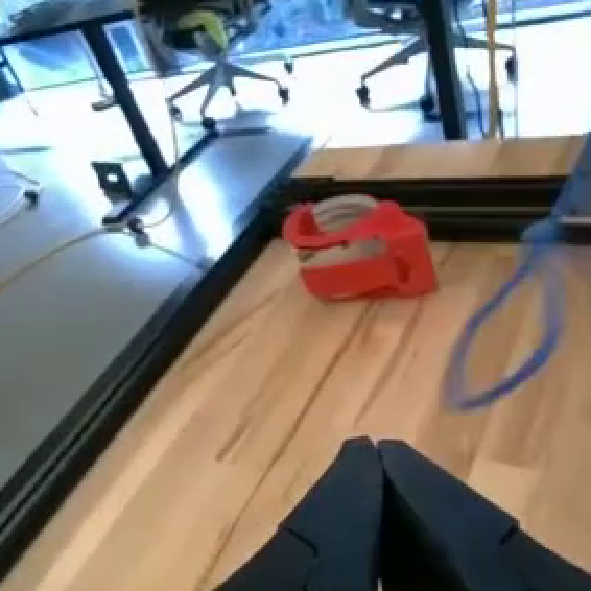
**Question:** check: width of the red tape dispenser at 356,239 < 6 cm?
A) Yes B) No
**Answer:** B) No

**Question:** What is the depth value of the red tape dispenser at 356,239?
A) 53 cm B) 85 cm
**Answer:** A) 53 cm

